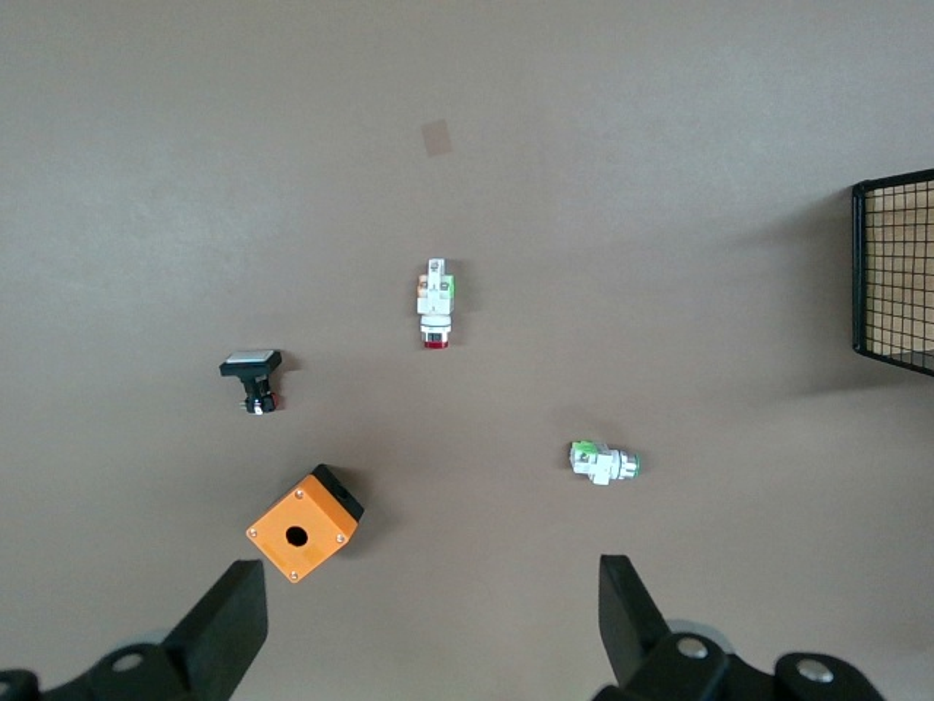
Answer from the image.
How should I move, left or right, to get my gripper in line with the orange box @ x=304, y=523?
left
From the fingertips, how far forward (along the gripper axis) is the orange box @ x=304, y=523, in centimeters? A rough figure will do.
37 cm
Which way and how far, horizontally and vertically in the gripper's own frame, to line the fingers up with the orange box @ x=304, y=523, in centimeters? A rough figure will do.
left 15 cm / down 13 cm
